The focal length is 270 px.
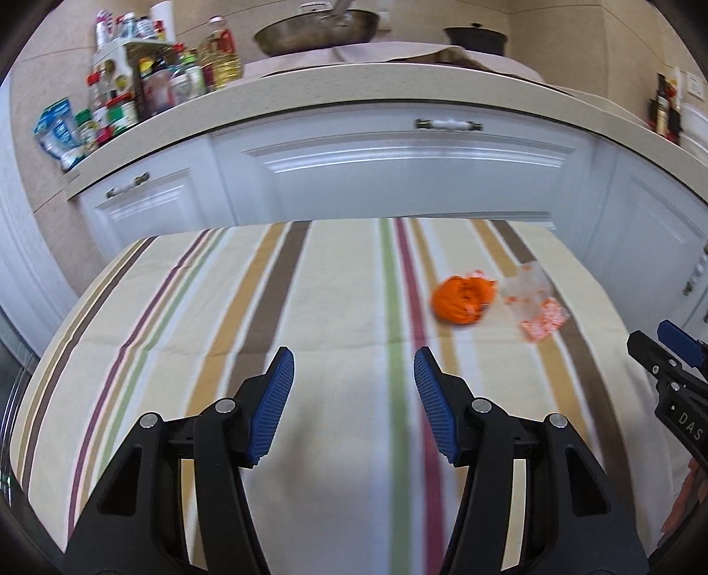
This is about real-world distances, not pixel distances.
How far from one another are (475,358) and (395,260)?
0.143 meters

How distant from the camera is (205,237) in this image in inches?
15.17

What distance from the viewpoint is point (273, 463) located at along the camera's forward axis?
0.147 metres

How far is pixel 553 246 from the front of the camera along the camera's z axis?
30.1cm

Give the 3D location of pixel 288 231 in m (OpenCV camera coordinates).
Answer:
(-0.093, -0.076, 0.367)

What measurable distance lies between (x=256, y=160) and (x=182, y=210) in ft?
0.574

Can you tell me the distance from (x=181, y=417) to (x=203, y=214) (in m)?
0.392

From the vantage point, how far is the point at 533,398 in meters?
0.160

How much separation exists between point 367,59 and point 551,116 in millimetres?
359

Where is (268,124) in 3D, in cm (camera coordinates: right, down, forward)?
(-13.7, -25.6, 36.3)

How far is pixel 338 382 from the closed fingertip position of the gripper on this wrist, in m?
0.073

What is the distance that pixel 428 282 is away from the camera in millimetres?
268

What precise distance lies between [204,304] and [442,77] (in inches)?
17.92

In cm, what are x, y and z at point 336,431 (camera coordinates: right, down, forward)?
(-1.2, 9.7, 16.4)

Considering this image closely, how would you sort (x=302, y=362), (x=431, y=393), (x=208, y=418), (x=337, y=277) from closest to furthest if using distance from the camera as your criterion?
(x=208, y=418) < (x=431, y=393) < (x=302, y=362) < (x=337, y=277)

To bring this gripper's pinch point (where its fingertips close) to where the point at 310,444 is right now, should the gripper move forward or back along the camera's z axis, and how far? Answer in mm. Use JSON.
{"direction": "forward", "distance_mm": 27}

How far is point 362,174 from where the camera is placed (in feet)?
1.441

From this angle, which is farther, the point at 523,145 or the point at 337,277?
the point at 523,145

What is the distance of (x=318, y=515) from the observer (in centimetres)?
12.0

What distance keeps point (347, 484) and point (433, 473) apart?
54 millimetres

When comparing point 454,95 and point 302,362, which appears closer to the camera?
point 302,362

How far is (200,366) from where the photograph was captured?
208 mm

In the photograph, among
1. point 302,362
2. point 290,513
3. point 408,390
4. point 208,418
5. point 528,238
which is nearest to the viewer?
point 208,418

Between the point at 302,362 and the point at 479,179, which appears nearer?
the point at 302,362

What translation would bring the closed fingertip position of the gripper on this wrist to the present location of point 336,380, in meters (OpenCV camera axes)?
(-0.014, 0.035, 0.064)

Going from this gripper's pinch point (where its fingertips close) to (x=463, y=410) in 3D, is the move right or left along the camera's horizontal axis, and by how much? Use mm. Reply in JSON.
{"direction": "right", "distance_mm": 35}

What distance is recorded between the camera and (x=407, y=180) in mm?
451
